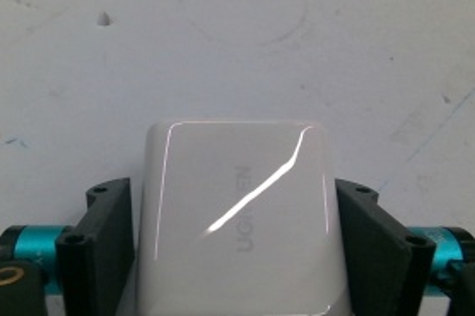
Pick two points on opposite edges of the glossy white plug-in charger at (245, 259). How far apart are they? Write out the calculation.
Physical size ≈ 4.2 cm
Edge pixels: (139, 257), (344, 261)
Size in pixels = √((344 - 139)² + (261 - 257)²) = 205 px
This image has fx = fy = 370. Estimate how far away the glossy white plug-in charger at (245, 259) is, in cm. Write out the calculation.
Distance = focal length · physical size / size in pixels = 370 · 4.2 / 205 = 7.6 cm
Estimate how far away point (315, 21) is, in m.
0.14
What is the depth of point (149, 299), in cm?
7.3
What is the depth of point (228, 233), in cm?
7.7
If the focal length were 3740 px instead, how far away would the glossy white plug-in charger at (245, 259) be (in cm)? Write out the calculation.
Distance = focal length · physical size / size in pixels = 3740 · 4.2 / 205 = 76.6 cm
